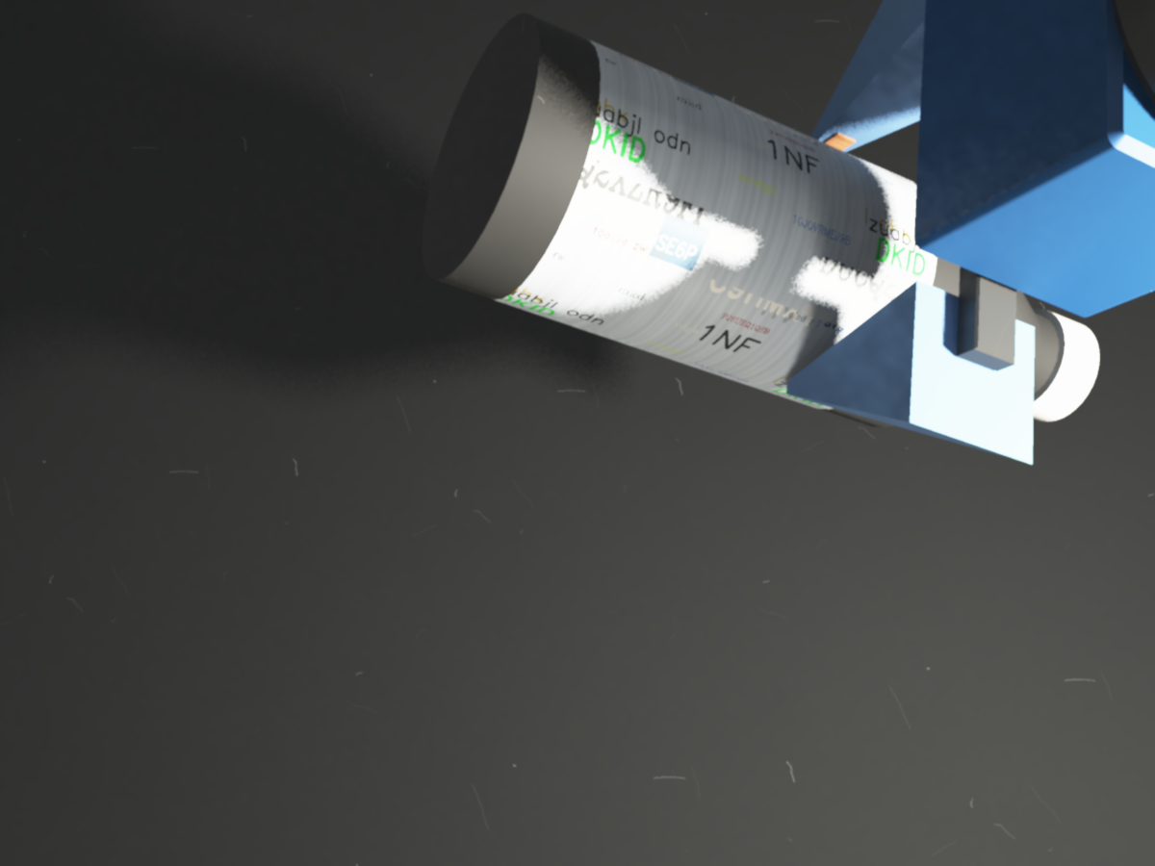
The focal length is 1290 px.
The distance between the lens and the bottle near (682,220) is 28.9 cm.
In the real scene, the bottle near (682,220) and point (416,734) are separated by 33.2 cm, point to point.
From the lens, point (132,822) is about 54.0 cm away.
